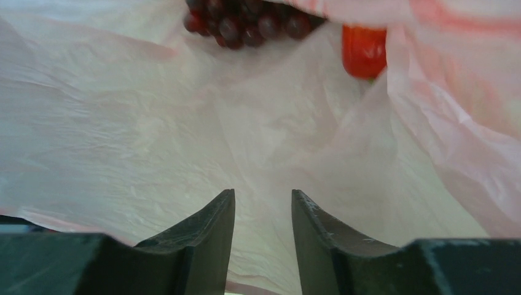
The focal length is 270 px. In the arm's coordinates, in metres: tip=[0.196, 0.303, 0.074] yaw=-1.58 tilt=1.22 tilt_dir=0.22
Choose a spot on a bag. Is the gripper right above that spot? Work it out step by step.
Bag: at (339, 141)
Spot straight below the gripper: (301, 209)
Offset right in the image ≈ 0.033 m
Offset up in the image ≈ 0.044 m
Image right, in the arm's axes = (cos(yaw), sin(yaw)) = (cos(-1.58), sin(-1.58)) = (-0.009, -1.000)
Image up, in the arm's axes = (-sin(yaw), cos(yaw)) = (1.000, -0.009)
Move = offset right * image right + offset up * image up = 0.033 * (-0.009, -1.000) + 0.044 * (1.000, -0.009) = (0.044, -0.033) m
New position = tip + move = (0.196, 0.303) + (0.044, -0.033) = (0.240, 0.270) m
Length of the move = sqrt(0.044^2 + (-0.033)^2) = 0.055 m
Lined up (within 0.02 m)? 0.055 >= 0.02, so no
